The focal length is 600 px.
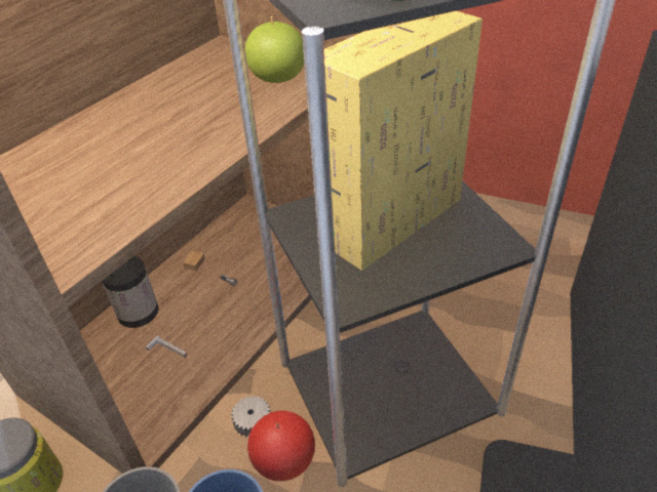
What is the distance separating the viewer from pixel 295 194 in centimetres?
105.5

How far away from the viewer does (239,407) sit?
77.8cm

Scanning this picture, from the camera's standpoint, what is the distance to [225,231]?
1054 millimetres

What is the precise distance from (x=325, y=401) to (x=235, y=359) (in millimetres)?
143

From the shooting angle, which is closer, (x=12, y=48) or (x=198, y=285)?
(x=12, y=48)

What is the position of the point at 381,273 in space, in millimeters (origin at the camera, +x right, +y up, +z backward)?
(51, -26, -585)

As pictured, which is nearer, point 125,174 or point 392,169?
point 392,169

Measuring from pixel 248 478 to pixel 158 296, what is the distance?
38.5 cm

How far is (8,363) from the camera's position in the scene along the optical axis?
2.412ft

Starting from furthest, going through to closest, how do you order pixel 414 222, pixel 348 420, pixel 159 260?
pixel 159 260
pixel 348 420
pixel 414 222

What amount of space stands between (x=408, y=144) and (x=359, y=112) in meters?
0.084

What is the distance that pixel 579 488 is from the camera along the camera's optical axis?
566 mm

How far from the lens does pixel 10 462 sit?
0.653m

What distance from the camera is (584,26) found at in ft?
2.863

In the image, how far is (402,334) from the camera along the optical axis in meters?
0.873

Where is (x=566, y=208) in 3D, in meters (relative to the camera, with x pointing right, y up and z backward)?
(0.426, 0.067, -1.076)

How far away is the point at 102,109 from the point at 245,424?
1.453 feet
